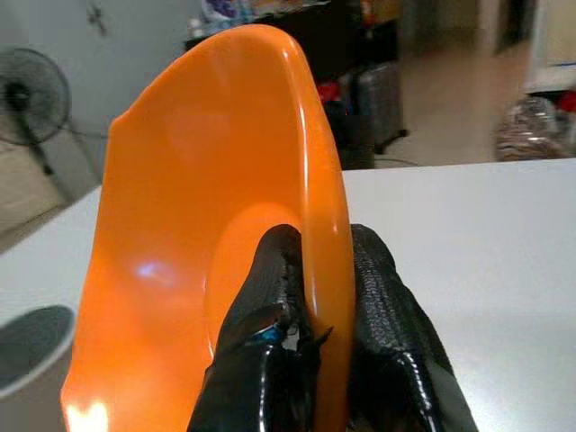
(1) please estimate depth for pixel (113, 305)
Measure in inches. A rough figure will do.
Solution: 7 inches
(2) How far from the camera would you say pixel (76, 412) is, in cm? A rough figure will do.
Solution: 17 centimeters
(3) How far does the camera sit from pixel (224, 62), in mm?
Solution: 116 millimeters
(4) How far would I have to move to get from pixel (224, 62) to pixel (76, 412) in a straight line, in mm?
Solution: 174 millimeters
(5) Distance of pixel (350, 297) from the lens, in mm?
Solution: 63 millimeters
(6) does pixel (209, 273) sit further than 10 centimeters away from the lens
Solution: yes
